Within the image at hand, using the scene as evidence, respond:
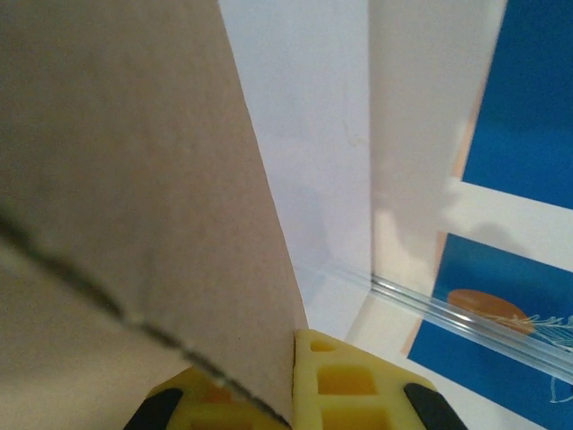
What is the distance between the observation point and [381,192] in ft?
1.977

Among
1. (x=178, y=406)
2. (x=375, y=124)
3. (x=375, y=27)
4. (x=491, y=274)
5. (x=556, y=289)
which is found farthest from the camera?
(x=491, y=274)

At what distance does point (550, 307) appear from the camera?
59.3cm

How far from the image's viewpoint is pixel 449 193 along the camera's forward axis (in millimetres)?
524

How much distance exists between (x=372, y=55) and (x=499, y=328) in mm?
616

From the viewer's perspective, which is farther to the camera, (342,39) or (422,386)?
(342,39)

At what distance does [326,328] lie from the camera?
0.618 meters

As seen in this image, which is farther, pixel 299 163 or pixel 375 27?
pixel 375 27

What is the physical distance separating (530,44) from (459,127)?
118mm

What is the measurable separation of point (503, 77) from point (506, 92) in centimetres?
1.8

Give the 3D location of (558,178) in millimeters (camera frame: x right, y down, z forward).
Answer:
(321, -43, 413)

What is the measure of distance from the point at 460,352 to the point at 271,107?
2.292 feet

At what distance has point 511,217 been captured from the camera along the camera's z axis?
1.622 ft

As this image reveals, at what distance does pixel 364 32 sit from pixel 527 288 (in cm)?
49.9

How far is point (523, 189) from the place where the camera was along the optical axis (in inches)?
17.72

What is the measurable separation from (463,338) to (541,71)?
1.934 ft

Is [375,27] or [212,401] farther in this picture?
[375,27]

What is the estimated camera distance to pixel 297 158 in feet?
1.125

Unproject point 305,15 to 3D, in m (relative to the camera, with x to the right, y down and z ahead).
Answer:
(0.015, -0.159, 0.281)

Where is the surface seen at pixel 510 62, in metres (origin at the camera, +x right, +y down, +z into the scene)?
(0.224, -0.152, 0.350)

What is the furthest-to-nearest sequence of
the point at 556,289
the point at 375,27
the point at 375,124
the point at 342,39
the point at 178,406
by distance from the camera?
1. the point at 556,289
2. the point at 375,124
3. the point at 375,27
4. the point at 342,39
5. the point at 178,406

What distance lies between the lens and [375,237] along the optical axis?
717 mm

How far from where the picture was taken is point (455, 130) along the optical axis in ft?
1.442
